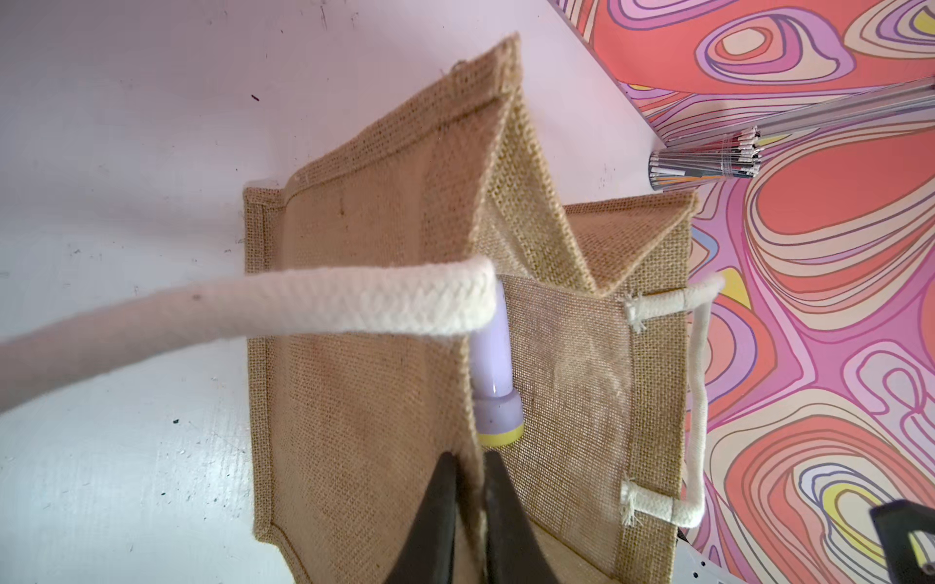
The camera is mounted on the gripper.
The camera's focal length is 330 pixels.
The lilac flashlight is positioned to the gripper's right.
